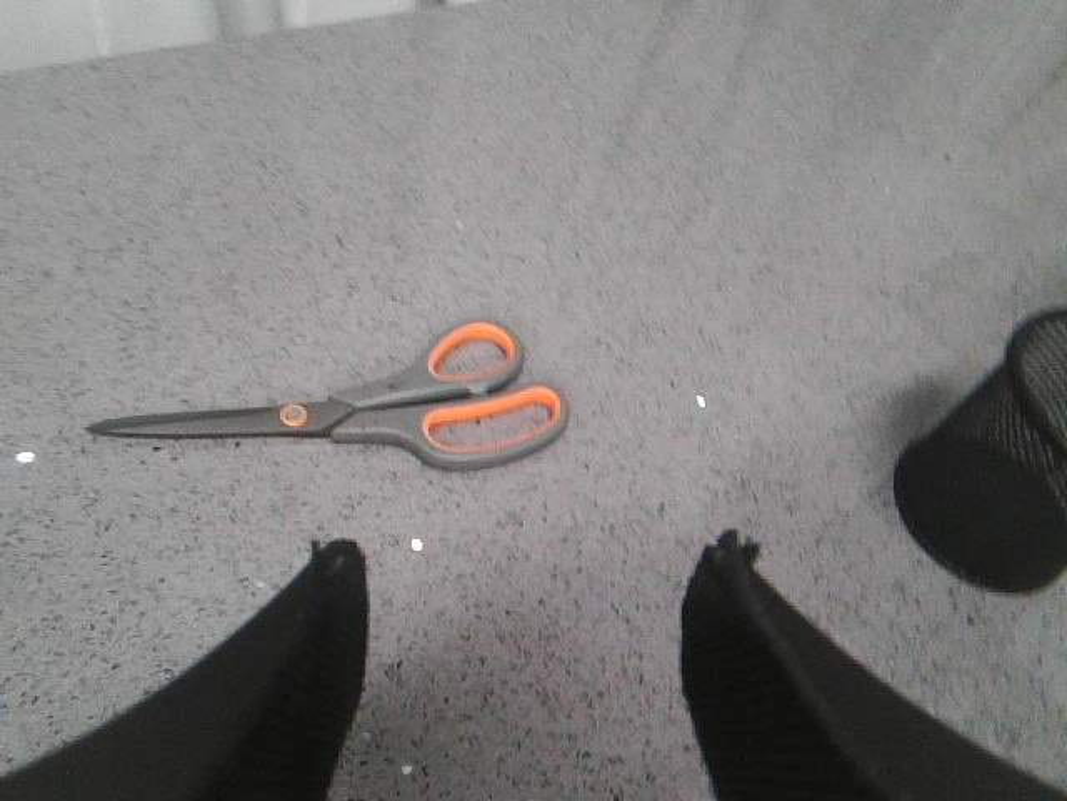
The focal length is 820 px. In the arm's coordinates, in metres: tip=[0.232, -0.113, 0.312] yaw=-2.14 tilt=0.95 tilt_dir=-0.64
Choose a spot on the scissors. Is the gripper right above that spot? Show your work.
Scissors: pixel (402, 409)
Spot straight below the gripper: (451, 792)
Gap right in the image ≈ -0.031 m
Gap up in the image ≈ 0.149 m
Image right, in the arm's axes = (cos(yaw), sin(yaw)) = (cos(-2.14), sin(-2.14)) = (-0.539, -0.842)
Image up, in the arm's axes = (-sin(yaw), cos(yaw)) = (0.842, -0.539)
Move = gap right × image right + gap up × image up = -0.031 × (-0.539, -0.842) + 0.149 × (0.842, -0.539) = (0.142, -0.054) m
New position = tip + move = (0.232, -0.113) + (0.142, -0.054) = (0.374, -0.167) m
Distance to move = √(0.142² + (-0.054)²) = 0.152 m
Lined up (within 0.02 m)? 0.152 ≥ 0.02, so no
